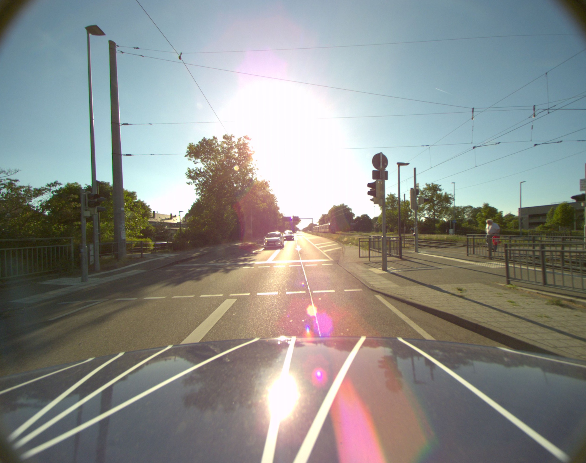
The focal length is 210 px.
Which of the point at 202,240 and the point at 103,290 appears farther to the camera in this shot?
the point at 202,240

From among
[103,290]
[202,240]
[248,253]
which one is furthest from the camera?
[202,240]

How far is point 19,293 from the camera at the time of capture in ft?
20.4

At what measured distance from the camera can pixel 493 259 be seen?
8.91 m

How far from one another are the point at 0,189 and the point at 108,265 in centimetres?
447

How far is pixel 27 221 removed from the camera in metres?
7.71

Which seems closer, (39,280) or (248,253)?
(39,280)

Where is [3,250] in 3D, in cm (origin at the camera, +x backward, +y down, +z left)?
(-664, 54, 938)

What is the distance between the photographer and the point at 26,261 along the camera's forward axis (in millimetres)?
7220

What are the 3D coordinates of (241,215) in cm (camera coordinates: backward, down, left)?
(-3625, -330, 932)

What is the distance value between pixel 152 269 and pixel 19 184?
5.88 m

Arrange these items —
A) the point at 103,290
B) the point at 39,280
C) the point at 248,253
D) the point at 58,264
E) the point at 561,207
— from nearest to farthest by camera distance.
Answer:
1. the point at 103,290
2. the point at 39,280
3. the point at 58,264
4. the point at 248,253
5. the point at 561,207

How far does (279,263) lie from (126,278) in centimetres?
649

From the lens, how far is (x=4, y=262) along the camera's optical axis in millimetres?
6706

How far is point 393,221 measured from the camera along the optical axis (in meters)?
72.1

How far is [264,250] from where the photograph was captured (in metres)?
18.3

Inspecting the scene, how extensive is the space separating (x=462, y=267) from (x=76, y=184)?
50.3 metres

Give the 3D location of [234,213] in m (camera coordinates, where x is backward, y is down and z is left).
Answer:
(-33.63, -3.27, 9.83)

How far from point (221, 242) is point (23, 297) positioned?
18575mm

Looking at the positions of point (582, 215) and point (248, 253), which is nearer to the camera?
point (248, 253)

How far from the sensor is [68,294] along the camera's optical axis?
20.7 feet

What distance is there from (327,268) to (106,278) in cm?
888

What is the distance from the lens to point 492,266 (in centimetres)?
725
